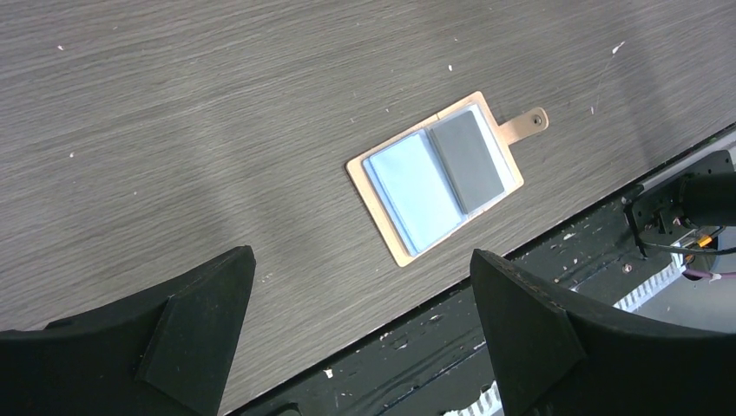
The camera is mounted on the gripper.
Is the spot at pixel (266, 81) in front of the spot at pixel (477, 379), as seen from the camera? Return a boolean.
true
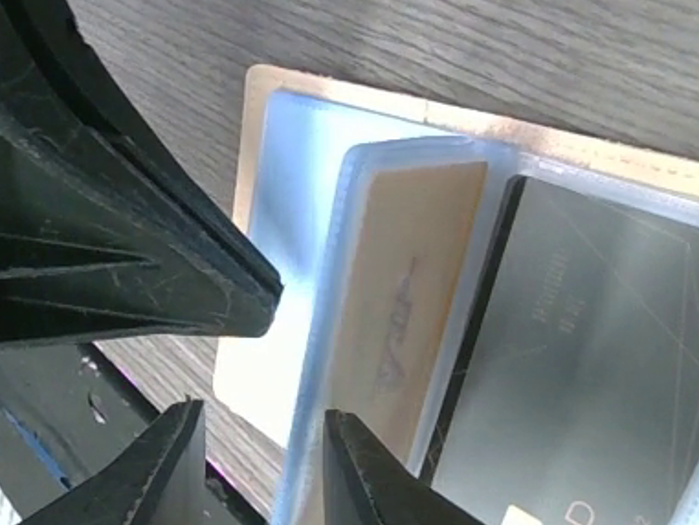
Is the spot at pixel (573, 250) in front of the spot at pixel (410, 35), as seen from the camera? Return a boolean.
true
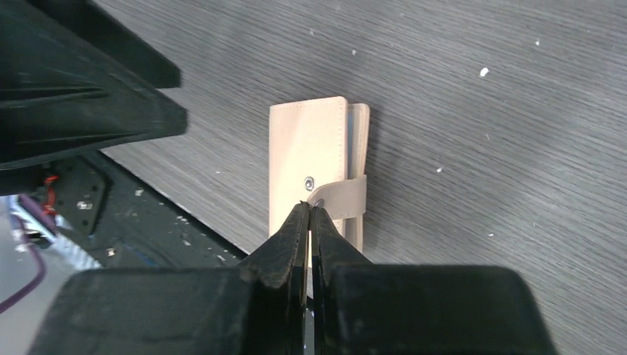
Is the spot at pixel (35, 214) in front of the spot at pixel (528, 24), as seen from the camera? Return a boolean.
false
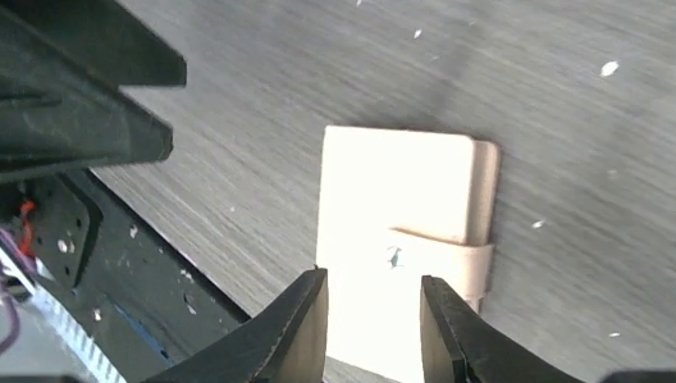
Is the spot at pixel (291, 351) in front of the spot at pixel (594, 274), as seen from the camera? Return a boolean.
true
